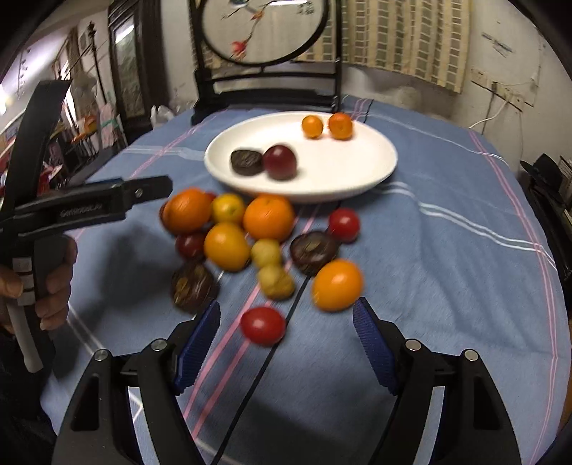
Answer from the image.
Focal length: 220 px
(1) Does sliding the red tomato at pixel [263, 324] across to the dark wrinkled fruit at pixel [246, 162] bring it closer to the camera or take it farther from the camera?
[1] farther
[2] closer
Solution: 1
(2) Hey, the place where the dark wrinkled fruit at pixel [246, 162] is: how would the black stand at pixel [266, 97] have to move to get there, in the camera's left/right, up/down and forward/back?
[1] 0.2 cm to the left / 24.3 cm down / 18.0 cm back
[2] 0.2 cm to the left / 24.3 cm up / 18.0 cm back
Solution: 1
(3) Is the red tomato at pixel [263, 324] thinner than 5.5 cm across?
[1] No
[2] Yes
Solution: 2
(4) Against the black stand at pixel [266, 97], is the red tomato at pixel [263, 324] down or up in the picture?
[1] up
[2] down
Solution: 2
